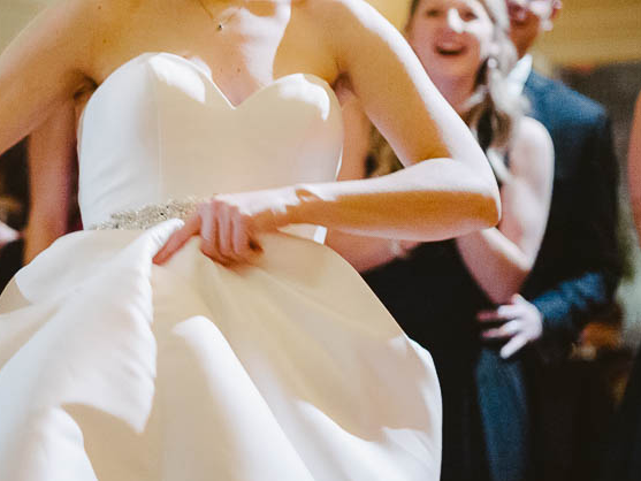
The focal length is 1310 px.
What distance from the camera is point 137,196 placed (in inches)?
76.7

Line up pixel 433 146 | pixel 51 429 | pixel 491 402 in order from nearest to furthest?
pixel 51 429 → pixel 433 146 → pixel 491 402

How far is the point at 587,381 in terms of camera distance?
3439mm

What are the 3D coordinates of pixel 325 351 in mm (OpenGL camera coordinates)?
(4, -154, -1865)

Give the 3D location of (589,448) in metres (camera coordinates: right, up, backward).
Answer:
(0.65, -0.50, -3.37)

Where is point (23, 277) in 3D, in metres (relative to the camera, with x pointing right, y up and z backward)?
(-0.44, -0.06, -1.91)

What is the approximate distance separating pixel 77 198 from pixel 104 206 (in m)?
0.60

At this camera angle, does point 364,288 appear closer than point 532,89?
Yes

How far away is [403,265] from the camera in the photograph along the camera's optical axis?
9.57 ft

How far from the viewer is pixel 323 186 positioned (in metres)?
1.84

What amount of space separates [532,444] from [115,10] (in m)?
1.57

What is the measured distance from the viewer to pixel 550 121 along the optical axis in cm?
317

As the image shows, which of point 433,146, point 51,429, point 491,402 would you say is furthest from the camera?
point 491,402

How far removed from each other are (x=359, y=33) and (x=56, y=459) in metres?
0.85

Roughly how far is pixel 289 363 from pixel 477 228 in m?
0.36

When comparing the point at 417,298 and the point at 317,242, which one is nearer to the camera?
the point at 317,242

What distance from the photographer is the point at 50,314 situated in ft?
5.86

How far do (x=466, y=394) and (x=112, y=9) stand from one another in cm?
126

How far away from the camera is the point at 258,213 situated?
1782mm

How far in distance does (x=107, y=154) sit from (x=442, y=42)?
3.92 ft

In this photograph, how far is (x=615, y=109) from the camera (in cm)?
339

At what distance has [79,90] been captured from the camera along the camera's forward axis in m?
2.08
